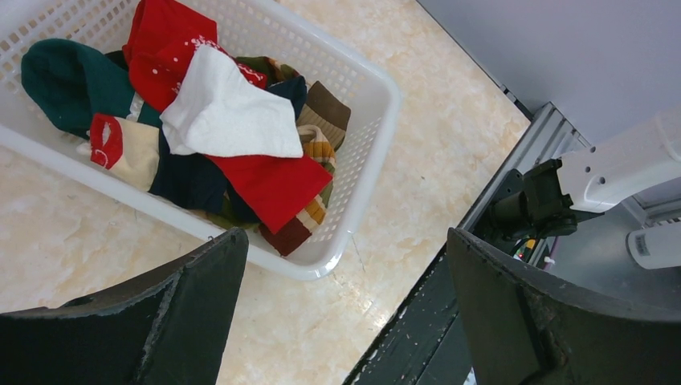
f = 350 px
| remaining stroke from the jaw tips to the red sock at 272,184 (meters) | 0.143 |
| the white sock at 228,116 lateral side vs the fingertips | left |
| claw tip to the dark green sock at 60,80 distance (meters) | 0.338 |
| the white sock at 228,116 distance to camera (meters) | 0.304 |
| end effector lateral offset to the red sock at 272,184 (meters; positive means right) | -0.072 |
